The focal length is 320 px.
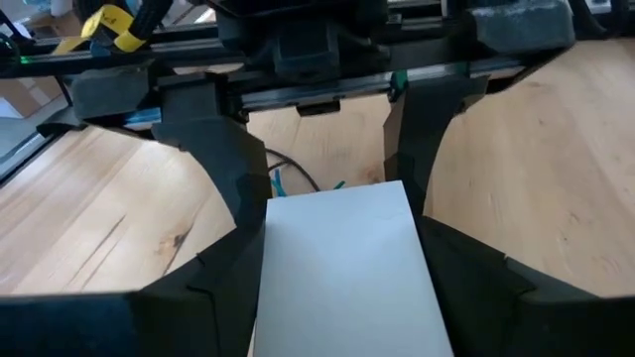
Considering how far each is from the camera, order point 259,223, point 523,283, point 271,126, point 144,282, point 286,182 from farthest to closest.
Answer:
point 271,126, point 286,182, point 144,282, point 259,223, point 523,283

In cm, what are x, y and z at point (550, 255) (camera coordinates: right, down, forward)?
(10.9, 3.6, 14.7)

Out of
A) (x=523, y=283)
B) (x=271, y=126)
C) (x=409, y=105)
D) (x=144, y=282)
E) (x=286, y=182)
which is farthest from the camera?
(x=271, y=126)

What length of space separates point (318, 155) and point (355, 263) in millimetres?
140

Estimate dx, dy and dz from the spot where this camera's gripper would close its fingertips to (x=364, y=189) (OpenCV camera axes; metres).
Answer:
(0.007, -0.014, 0.006)

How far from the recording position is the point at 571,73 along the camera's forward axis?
24.7cm

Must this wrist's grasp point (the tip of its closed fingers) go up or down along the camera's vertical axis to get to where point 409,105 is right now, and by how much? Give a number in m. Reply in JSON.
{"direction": "up", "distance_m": 0.046}

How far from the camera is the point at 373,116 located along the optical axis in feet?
0.835

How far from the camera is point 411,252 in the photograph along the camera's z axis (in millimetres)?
98

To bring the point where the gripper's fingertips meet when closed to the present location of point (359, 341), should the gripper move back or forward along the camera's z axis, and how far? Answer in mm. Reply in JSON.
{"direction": "back", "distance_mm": 26}

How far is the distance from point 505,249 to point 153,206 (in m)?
0.216

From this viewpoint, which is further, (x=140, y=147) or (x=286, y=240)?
(x=140, y=147)

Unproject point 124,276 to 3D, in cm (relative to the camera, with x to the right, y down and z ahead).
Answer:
(-10.9, 5.6, 18.3)

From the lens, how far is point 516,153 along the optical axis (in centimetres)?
19.7

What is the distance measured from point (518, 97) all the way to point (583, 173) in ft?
0.274

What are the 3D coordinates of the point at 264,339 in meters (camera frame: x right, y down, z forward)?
(-0.013, 0.042, 0.083)

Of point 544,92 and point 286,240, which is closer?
point 286,240

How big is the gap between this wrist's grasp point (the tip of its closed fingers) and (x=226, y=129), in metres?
0.059

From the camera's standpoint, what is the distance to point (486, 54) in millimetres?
112

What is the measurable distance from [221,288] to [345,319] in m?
0.040

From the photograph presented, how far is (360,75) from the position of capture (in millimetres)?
130

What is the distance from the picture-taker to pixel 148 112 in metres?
0.123

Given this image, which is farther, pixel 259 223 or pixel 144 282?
pixel 144 282

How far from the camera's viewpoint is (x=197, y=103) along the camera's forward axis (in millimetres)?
122

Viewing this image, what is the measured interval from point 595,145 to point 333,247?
0.617ft

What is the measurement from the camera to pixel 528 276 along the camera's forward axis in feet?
0.215

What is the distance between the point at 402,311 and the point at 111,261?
0.594 ft
